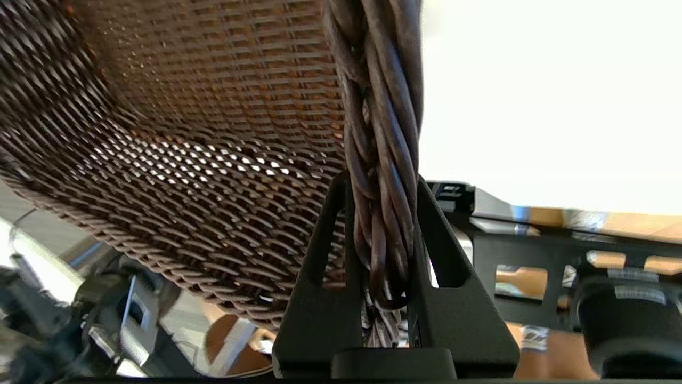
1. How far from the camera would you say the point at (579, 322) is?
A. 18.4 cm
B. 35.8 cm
B
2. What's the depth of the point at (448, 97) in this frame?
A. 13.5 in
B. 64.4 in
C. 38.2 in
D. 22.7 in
A
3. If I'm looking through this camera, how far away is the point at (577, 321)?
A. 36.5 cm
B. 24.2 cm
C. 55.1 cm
A
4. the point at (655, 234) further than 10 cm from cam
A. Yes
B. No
A
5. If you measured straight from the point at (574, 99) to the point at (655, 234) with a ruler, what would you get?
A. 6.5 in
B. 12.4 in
A
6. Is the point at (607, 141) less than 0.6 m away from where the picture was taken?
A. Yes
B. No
A
